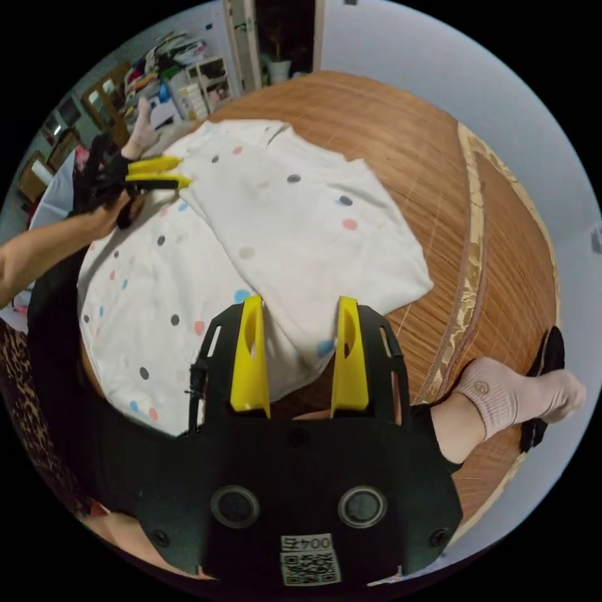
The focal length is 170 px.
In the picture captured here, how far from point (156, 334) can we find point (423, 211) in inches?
24.05

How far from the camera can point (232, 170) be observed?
304mm

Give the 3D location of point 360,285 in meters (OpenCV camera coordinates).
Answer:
(0.090, -0.031, 0.263)

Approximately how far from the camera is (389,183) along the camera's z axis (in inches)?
12.36

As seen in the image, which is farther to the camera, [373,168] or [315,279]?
[373,168]

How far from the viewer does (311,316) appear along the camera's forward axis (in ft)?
0.83

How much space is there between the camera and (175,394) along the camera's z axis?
0.24 meters

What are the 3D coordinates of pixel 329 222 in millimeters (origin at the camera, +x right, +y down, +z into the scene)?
(45, -140, 278)

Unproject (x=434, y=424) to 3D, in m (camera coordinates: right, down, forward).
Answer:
(0.198, 0.180, 0.178)

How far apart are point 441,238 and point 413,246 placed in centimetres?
11.4

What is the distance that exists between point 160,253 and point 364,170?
0.46 metres

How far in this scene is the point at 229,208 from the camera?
0.29m

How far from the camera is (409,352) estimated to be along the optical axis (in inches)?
10.20

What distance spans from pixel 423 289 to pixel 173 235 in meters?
0.49

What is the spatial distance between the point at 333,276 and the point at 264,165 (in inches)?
11.32

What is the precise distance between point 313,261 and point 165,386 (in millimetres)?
353

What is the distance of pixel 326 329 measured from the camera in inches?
9.70

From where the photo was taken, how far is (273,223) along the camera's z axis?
0.28 metres

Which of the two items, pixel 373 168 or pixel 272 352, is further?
pixel 373 168

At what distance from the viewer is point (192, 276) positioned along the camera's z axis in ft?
0.91
